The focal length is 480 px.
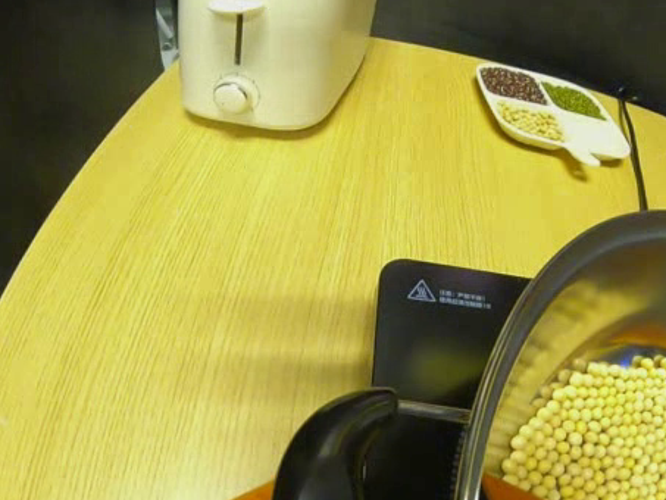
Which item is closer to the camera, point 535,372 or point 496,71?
point 535,372

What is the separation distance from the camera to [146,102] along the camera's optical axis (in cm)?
38.6

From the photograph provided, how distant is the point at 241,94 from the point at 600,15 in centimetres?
44.7

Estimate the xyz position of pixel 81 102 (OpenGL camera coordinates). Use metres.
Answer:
(-0.318, 0.214, -0.504)

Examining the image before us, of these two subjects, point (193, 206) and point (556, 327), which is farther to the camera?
point (193, 206)

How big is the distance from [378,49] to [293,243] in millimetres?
333

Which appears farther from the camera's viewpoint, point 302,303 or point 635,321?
point 302,303

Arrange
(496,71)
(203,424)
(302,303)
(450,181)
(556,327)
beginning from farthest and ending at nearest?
(496,71), (450,181), (302,303), (203,424), (556,327)

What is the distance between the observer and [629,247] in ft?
0.473

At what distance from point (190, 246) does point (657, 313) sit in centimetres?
26.1

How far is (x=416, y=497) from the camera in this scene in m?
0.158

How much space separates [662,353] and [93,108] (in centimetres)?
64.6

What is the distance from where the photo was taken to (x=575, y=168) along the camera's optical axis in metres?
0.386

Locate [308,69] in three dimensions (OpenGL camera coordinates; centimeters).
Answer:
(-2.1, 14.9, -32.1)

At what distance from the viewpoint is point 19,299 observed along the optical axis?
246 millimetres

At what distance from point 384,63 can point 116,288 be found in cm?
37.4

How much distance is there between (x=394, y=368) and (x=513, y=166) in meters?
0.258

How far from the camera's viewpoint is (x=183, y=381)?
225 millimetres

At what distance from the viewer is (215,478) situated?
193mm

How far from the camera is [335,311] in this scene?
0.263 m

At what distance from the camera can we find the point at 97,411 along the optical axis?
20.8 centimetres

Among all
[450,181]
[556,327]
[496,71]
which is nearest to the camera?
[556,327]

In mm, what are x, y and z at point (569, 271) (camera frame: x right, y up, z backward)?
(73, -6, -132)
